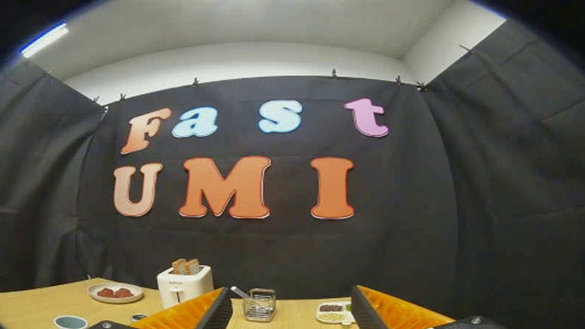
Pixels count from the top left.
- front-most of the white toaster at (183, 284), the surface at (408, 106): The white toaster at (183, 284).
- estimated depth of the surface at (305, 132): 0.987 m.
- camera proximity the surface at (406, 216) vs the surface at (141, 78): The surface at (406, 216).
- Distance (the surface at (406, 216), the white toaster at (183, 284)): 0.835 m.
- nearer to lens (the surface at (425, 127) / the surface at (332, 61)): The surface at (425, 127).
- 3D distance between the surface at (299, 47) and the surface at (408, 106): 1.145 m.
- the surface at (305, 132) to the surface at (425, 127) dist: 0.537 m.
- the surface at (299, 47) depth from viewpoint: 1.728 m.
